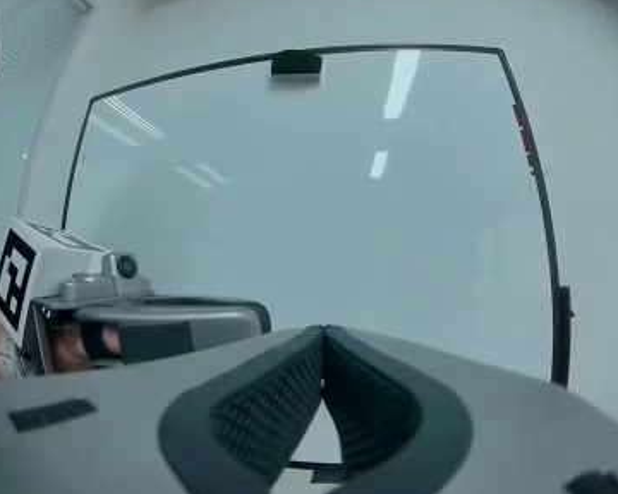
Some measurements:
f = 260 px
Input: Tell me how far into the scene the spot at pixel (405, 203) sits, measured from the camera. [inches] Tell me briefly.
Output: 18.5 in from the camera.
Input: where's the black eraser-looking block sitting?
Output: It's on the top edge of the whiteboard.
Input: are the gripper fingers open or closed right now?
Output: closed, tips touching
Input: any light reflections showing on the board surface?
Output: yes, several light streaks
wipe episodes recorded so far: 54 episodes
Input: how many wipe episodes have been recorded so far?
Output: 54 episodes
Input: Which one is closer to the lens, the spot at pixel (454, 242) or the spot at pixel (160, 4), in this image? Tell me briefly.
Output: The nearer one is the spot at pixel (454, 242).
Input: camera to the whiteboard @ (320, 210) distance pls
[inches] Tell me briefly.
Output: It's 19.4 in away.
